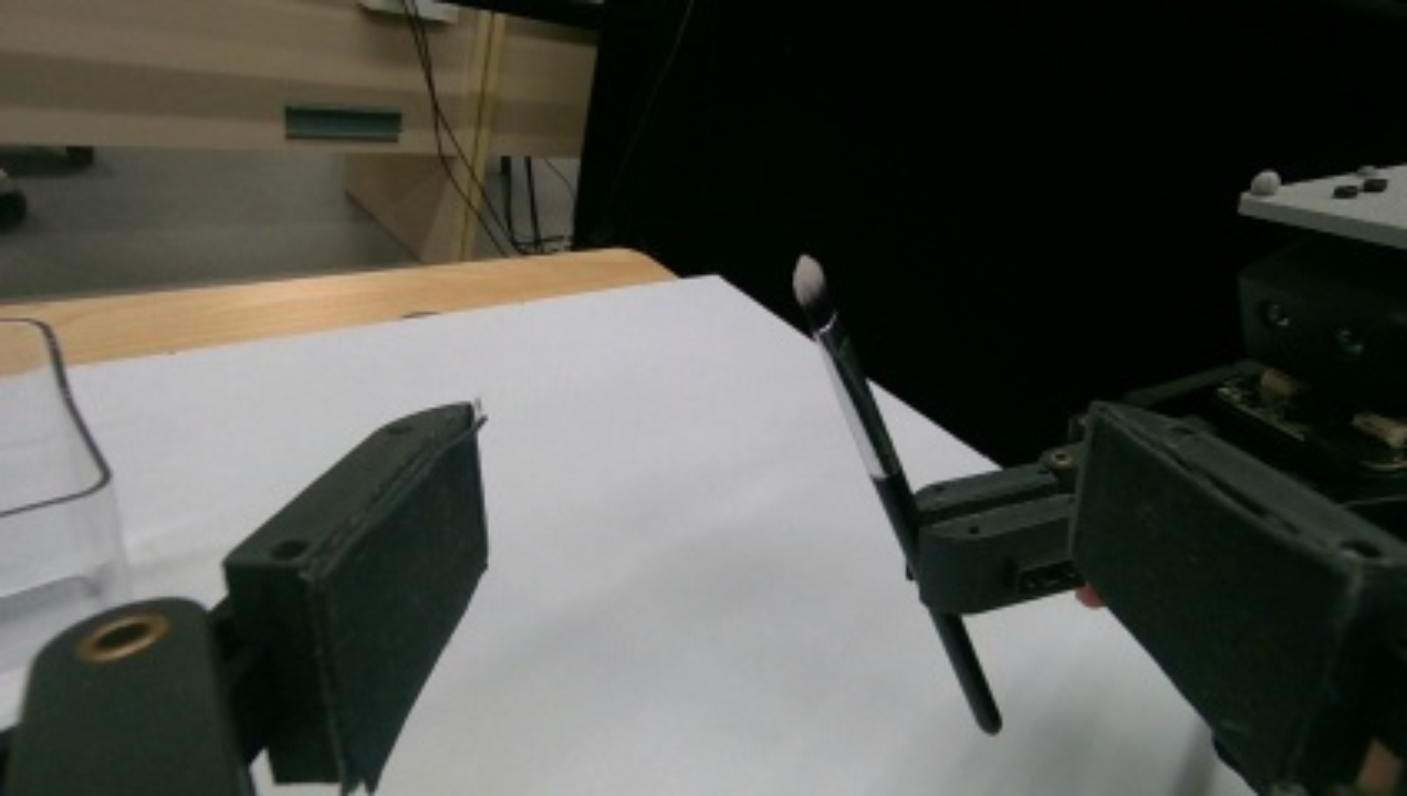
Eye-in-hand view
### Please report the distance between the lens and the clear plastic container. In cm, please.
About 17.7 centimeters.

